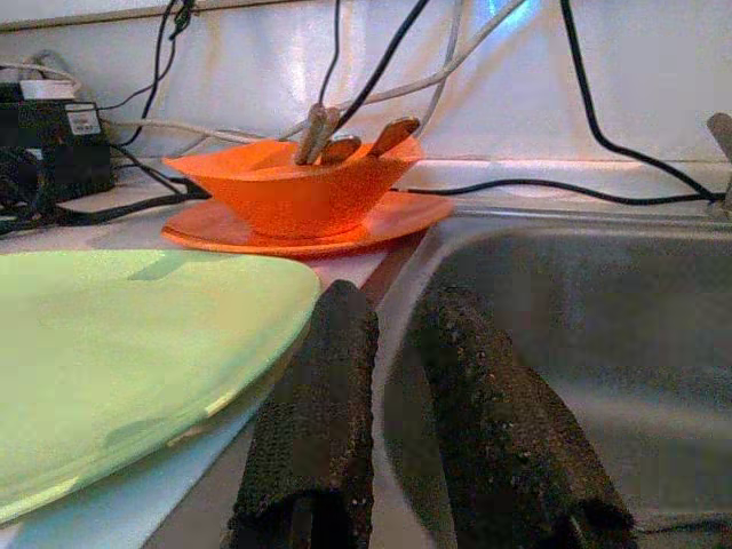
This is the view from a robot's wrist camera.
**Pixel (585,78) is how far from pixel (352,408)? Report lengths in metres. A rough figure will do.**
approx 0.38 m

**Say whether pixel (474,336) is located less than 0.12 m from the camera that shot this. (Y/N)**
Y

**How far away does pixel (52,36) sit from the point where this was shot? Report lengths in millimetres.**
The camera is 590 mm from pixel (52,36).

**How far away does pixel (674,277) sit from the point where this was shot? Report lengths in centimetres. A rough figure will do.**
37 cm or so.

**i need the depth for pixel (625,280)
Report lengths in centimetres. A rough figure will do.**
Close to 38 cm.

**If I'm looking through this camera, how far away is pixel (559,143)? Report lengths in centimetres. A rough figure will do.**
About 45 cm.

